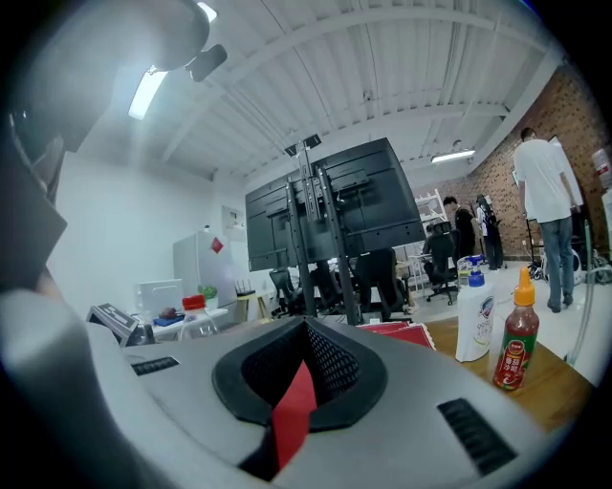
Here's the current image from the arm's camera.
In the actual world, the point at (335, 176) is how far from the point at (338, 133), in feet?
Around 6.3 ft.
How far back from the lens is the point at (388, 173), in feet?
Around 2.4 ft.
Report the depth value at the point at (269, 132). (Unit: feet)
Around 6.2 ft.
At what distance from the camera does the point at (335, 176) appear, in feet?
Around 2.6 ft.
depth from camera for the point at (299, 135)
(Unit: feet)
Around 6.7 ft.
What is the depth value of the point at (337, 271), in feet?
Around 7.0 ft.
